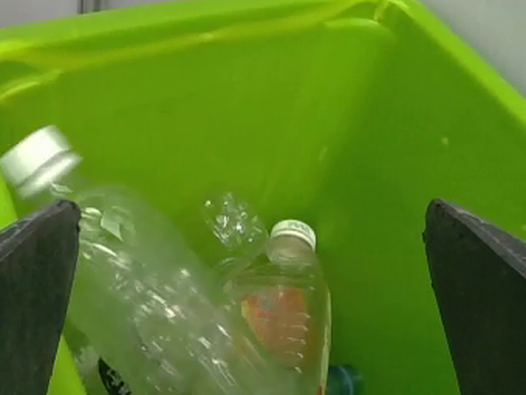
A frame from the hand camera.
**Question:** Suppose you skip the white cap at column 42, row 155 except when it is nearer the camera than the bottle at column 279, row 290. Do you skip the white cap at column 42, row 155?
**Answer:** no

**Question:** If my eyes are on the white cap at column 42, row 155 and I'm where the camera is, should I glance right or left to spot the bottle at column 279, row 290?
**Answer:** right

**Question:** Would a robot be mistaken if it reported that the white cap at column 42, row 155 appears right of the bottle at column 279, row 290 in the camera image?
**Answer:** yes

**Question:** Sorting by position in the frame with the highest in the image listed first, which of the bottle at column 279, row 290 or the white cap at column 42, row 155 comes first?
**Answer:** the white cap

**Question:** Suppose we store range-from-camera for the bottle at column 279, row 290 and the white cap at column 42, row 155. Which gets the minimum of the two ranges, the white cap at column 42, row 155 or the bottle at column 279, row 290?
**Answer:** the white cap

